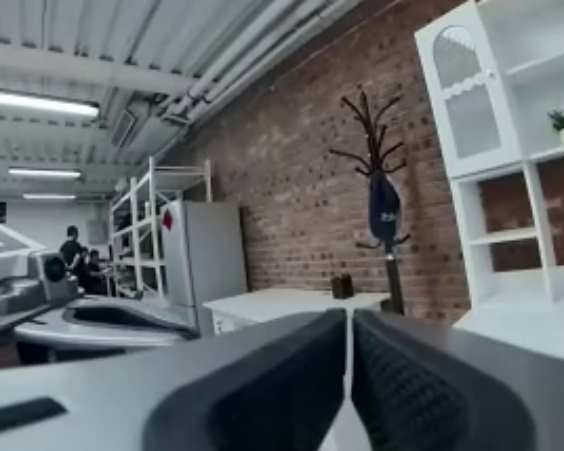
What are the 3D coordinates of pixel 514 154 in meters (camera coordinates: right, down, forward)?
(0.780, -0.210, 0.871)

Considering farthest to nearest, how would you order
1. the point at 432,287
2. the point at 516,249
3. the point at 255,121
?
1. the point at 255,121
2. the point at 432,287
3. the point at 516,249

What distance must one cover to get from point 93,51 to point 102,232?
3655 millimetres

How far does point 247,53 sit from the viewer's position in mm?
2333

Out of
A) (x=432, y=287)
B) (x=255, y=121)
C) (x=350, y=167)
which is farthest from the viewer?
(x=255, y=121)

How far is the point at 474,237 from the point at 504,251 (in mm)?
270

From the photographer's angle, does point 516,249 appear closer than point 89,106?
Yes

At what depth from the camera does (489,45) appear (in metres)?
0.865

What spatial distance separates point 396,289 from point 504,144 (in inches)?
30.60

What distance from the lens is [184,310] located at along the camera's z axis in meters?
2.724

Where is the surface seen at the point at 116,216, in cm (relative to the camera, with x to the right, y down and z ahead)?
(-274.3, -7.8, 521.6)

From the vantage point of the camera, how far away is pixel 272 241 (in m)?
2.679

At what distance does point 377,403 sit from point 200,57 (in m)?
3.452

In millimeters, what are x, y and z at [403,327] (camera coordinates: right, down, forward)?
(39, 36, 102)

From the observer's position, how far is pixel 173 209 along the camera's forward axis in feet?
8.998

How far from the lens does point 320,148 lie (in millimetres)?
2125

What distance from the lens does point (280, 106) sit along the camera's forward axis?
2477mm

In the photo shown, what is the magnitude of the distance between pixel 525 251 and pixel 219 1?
104.45 inches

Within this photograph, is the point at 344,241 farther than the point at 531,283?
Yes

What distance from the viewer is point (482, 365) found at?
0.069 metres

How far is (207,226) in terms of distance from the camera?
2.779 meters

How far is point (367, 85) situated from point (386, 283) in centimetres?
119.6

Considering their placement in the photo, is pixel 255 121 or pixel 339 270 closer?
pixel 339 270
